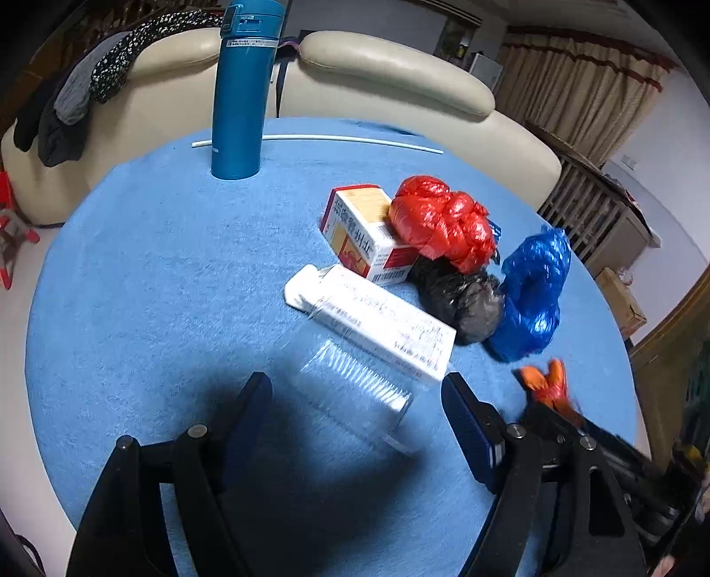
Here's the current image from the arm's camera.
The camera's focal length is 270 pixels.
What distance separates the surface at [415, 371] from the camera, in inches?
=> 6.6 in
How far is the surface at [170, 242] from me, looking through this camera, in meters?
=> 0.195 m
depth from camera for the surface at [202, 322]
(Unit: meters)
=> 0.159 m
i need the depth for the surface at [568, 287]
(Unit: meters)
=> 0.337 m
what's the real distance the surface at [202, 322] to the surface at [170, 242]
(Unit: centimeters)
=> 9.6 cm
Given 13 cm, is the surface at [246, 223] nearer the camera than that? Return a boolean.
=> False
